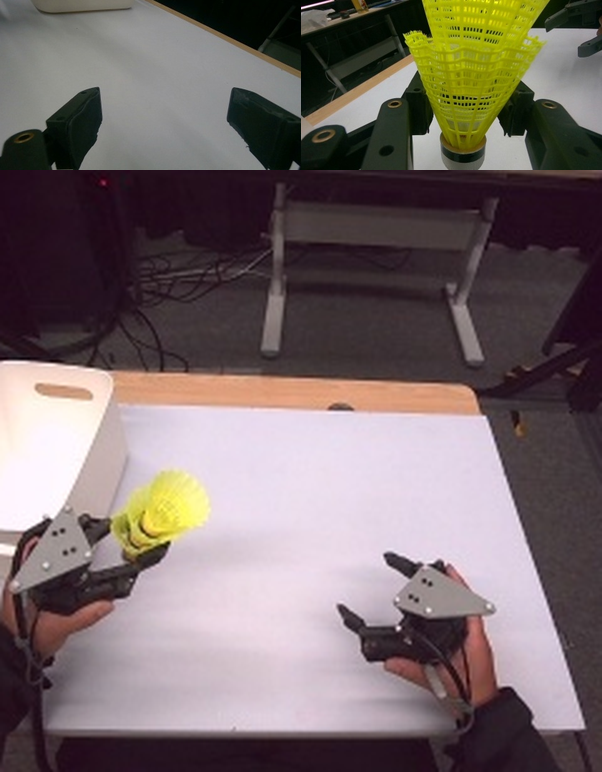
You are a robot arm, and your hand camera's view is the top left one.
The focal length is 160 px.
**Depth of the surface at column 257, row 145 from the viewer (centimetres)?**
7.3 cm.

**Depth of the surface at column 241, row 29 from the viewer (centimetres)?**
149.6 cm.

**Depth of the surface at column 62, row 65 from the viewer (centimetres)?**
22.1 cm.

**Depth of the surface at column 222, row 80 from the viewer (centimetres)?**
26.7 cm.

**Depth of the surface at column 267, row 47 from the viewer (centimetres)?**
140.7 cm.

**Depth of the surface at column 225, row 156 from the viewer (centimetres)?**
16.4 cm.

